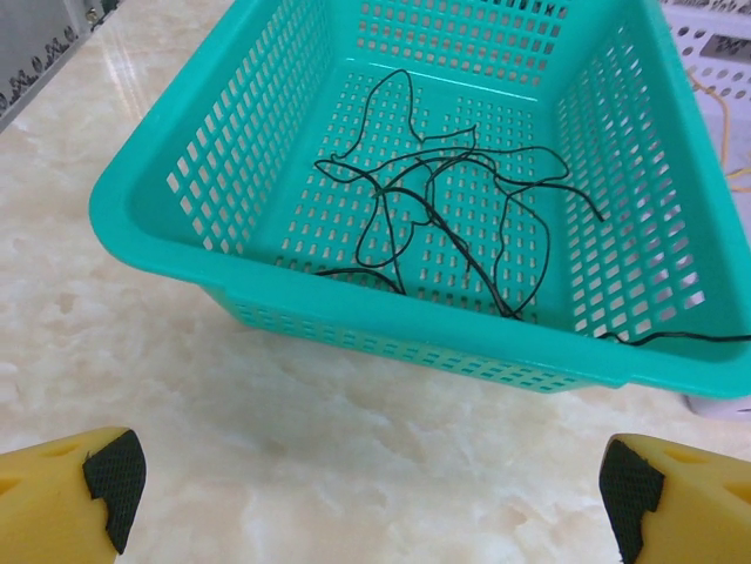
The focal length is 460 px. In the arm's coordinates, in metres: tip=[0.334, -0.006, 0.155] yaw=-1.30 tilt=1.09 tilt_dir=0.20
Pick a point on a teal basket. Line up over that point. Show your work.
Teal basket: pixel (212, 200)
Spot straight below the gripper: (324, 544)
Offset right in the image ≈ -0.070 m
Offset up in the image ≈ 0.144 m
Image right, in the arm's axes = (cos(yaw), sin(yaw)) = (cos(-1.30), sin(-1.30)) = (0.267, -0.964)
Image up, in the arm's axes = (-sin(yaw), cos(yaw)) = (0.964, 0.267)
Move = offset right × image right + offset up × image up = -0.070 × (0.267, -0.964) + 0.144 × (0.964, 0.267) = (0.120, 0.106) m
New position = tip + move = (0.334, -0.006) + (0.120, 0.106) = (0.454, 0.100) m
Distance to move = √(0.120² + 0.106²) = 0.160 m
Lined up to begin with (within 0.02 m)? 0.160 ≥ 0.02, so no
